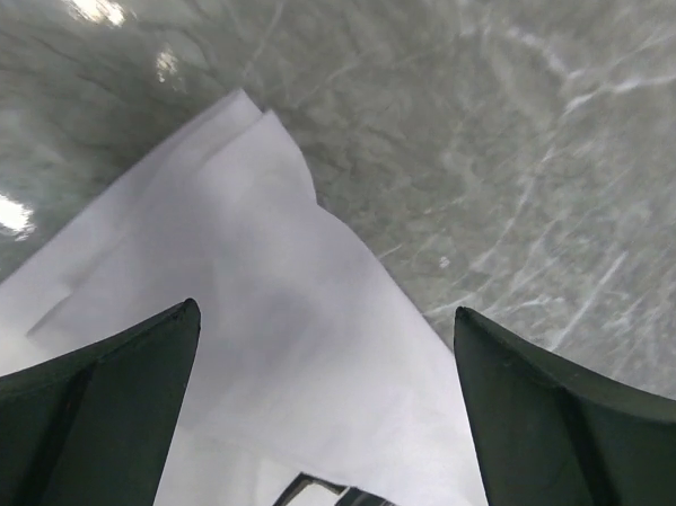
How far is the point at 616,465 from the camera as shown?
0.060 meters

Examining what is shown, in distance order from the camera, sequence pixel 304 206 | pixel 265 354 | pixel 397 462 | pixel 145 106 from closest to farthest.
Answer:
pixel 145 106
pixel 304 206
pixel 265 354
pixel 397 462

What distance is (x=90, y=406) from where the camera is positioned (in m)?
0.086

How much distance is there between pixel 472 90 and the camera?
0.218 metres

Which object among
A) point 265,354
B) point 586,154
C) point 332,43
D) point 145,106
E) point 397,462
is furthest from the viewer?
point 397,462

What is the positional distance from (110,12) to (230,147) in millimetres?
58

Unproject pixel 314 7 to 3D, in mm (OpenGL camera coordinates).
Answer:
(-9, 96, -173)

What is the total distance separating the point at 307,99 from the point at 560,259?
0.209 metres

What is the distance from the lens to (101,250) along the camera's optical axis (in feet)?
0.564

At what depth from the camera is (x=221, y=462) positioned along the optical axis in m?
0.236

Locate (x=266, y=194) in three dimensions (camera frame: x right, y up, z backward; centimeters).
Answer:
(-3.1, 2.5, -19.2)

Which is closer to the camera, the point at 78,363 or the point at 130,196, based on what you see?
the point at 78,363

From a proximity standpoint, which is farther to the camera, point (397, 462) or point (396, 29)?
point (397, 462)

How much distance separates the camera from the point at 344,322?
0.775 ft

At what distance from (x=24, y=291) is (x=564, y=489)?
0.184 m

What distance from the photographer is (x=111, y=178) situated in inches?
6.48

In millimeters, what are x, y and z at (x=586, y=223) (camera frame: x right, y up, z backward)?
(167, 20, -294)

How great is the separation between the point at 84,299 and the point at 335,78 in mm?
137

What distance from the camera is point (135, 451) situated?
0.105m

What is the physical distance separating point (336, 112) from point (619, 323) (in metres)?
0.313

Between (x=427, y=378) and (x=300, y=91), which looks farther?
(x=427, y=378)

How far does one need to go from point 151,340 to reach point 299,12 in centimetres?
13.3

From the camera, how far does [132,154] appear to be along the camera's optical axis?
0.165 meters
